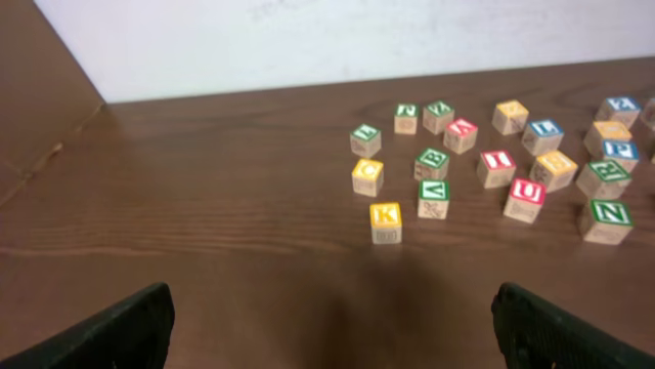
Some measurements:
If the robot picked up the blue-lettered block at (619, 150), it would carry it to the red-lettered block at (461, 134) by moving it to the left in the frame.
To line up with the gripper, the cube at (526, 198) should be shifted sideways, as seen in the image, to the left.
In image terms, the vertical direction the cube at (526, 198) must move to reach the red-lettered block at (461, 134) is up.
